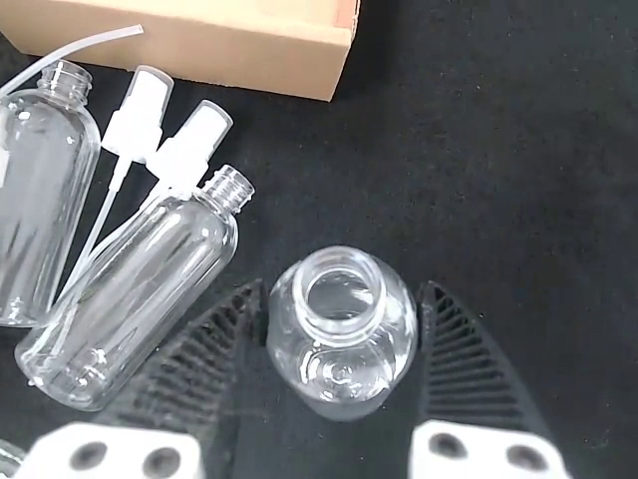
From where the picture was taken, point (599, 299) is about 0.232m away.
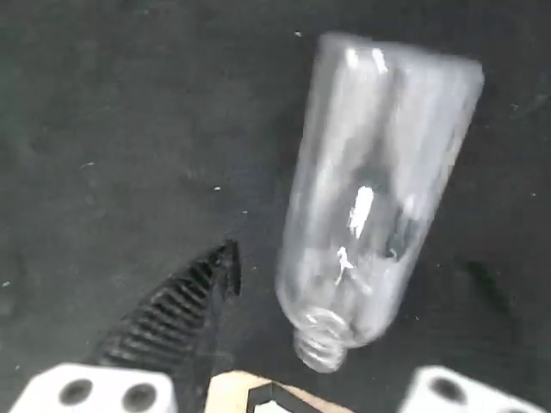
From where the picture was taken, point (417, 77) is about 0.115m away.
